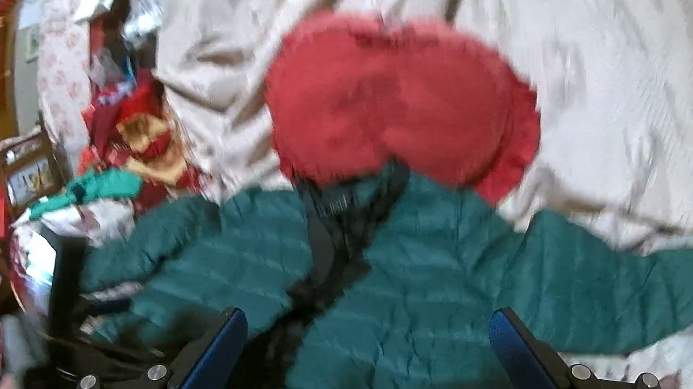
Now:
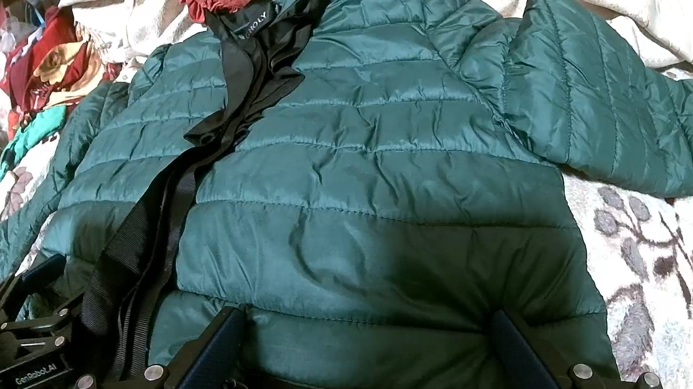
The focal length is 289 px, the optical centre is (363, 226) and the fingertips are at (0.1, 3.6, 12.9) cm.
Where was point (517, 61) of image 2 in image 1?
[510, 278]
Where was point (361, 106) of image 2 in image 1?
[408, 302]
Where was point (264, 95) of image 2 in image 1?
[344, 276]
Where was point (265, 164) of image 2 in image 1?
[350, 332]
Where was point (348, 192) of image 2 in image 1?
[397, 361]
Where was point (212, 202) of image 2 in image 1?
[316, 347]
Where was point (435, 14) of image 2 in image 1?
[465, 231]
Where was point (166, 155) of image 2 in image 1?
[267, 297]
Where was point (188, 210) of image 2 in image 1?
[298, 346]
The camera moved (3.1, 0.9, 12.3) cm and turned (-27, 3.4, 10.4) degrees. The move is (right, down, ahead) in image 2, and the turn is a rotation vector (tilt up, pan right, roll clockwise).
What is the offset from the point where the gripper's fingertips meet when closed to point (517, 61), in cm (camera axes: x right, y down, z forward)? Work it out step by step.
Same point in image 1: (510, 278)
Lens distortion: too large to triangulate
Depth by eye ≈ 15.3 cm
Right of the camera ≈ 10.5 cm
Down from the camera ≈ -11.3 cm
Offset = (right, down, depth) - fingertips = (10.5, -11.3, 15.3) - (0.1, 3.6, 12.9) = (10.4, -14.9, 2.4) cm
If I closed now, would that point be between the fingertips? no
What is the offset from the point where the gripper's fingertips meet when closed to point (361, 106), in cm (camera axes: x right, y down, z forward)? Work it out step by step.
Same point in image 1: (408, 302)
Lens distortion: too large to triangulate
Depth by eye ≈ 18.6 cm
Right of the camera ≈ -0.1 cm
Down from the camera ≈ -8.2 cm
Offset = (right, down, depth) - fingertips = (-0.1, -8.2, 18.6) - (0.1, 3.6, 12.9) = (-0.2, -11.8, 5.7) cm
If I closed now, would that point be between the fingertips? no
